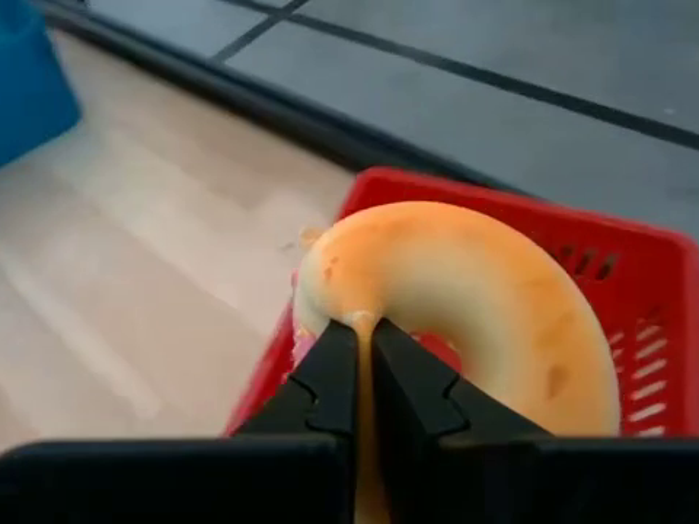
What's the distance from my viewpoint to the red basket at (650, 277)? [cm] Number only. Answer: 16.2
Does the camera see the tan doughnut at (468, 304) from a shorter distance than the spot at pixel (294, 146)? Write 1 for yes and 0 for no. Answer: 1
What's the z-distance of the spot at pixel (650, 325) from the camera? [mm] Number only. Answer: 160
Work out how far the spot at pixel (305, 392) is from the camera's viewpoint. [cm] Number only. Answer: 6.9
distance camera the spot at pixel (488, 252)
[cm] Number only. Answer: 11.8
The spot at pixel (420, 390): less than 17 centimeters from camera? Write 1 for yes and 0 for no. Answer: 1
